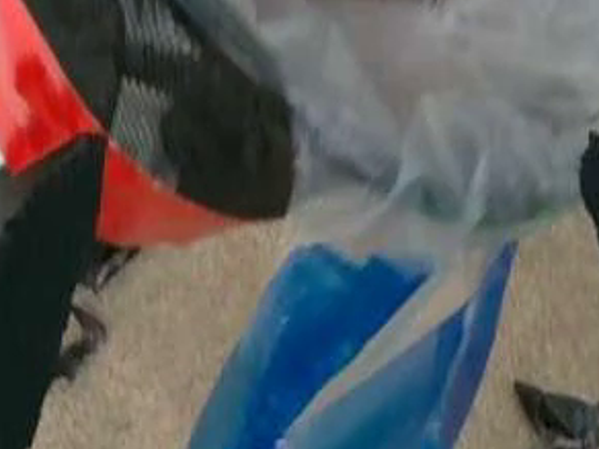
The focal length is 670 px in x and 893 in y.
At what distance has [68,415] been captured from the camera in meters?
0.481

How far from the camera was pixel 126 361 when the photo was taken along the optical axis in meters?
0.502

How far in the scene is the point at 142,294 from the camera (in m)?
0.531

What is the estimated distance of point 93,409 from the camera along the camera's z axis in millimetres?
484

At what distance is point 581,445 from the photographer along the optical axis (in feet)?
1.514

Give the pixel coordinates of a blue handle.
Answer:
[341, 417]

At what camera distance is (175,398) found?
1.604ft

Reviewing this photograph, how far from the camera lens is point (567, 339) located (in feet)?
1.673

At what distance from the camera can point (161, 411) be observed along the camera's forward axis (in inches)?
19.09
